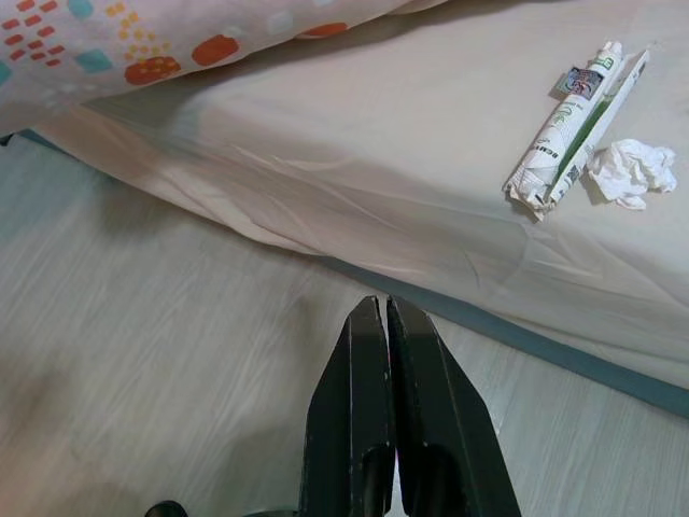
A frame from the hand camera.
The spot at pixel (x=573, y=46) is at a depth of 0.31 metres.
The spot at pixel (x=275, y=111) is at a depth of 0.33 metres.
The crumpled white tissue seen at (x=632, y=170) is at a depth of 0.26 metres.
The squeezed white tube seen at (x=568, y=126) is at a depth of 0.28 metres.
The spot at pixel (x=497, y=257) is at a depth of 0.33 metres.
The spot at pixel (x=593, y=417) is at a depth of 0.64 metres.
